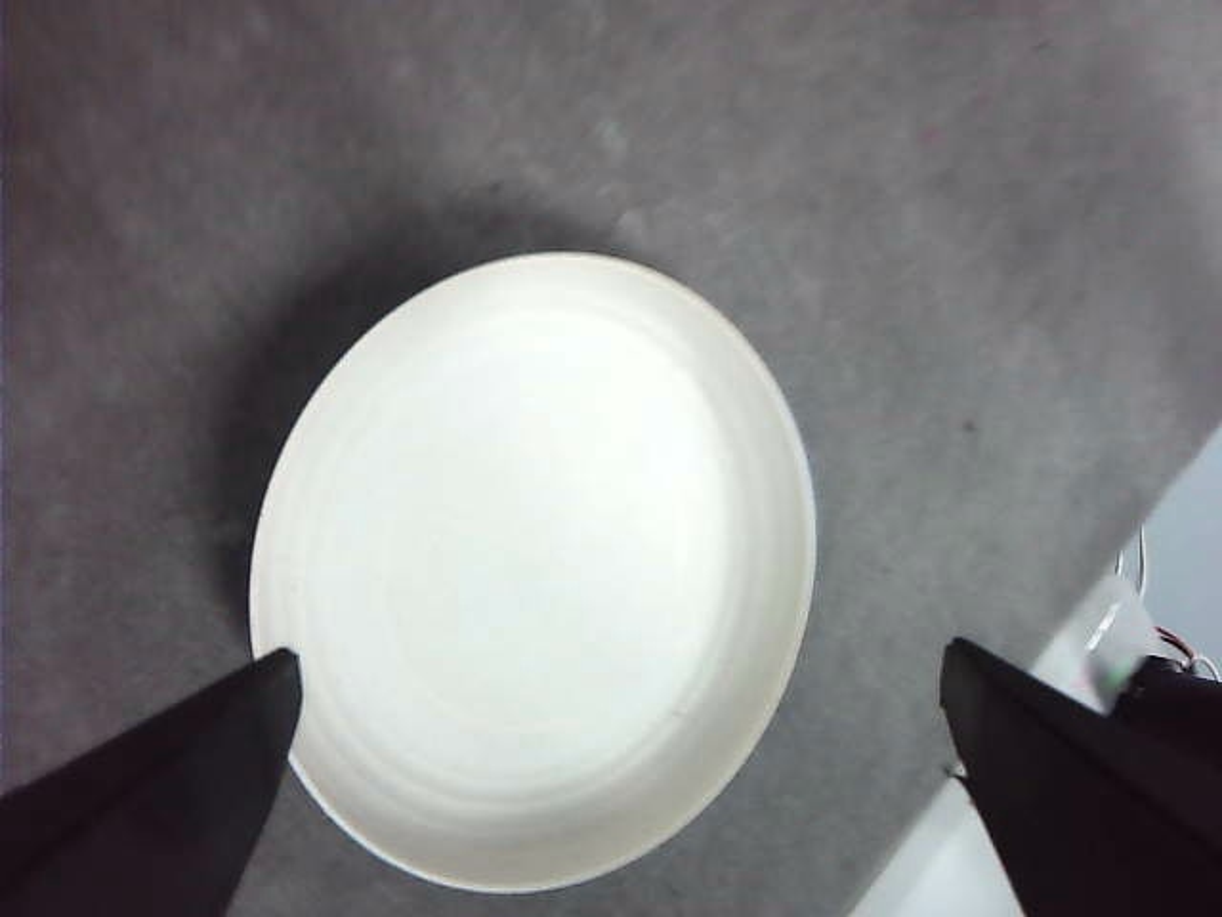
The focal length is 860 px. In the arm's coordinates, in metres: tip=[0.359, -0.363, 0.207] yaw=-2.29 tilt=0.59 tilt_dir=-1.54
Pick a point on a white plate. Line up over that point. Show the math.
White plate: at (537, 554)
Going straight down, the gripper lands at: (396, 570)
Error right in the image: about 0.048 m
Error up in the image: about 0.002 m
Image right, in the arm's axes = (cos(yaw), sin(yaw)) = (cos(-2.29), sin(-2.29)) = (-0.659, -0.752)
Image up, in the arm's axes = (-sin(yaw), cos(yaw)) = (0.752, -0.659)
Move = error right * image right + error up * image up = 0.048 * (-0.659, -0.752) + 0.002 * (0.752, -0.659) = (-0.030, -0.037) m
Target = tip + move = (0.359, -0.363) + (-0.030, -0.037) = (0.329, -0.400) m
Length of the move = sqrt((-0.030)^2 + (-0.037)^2) = 0.048 m
Lined up already (within 0.02 m)? 0.048 >= 0.02, so no
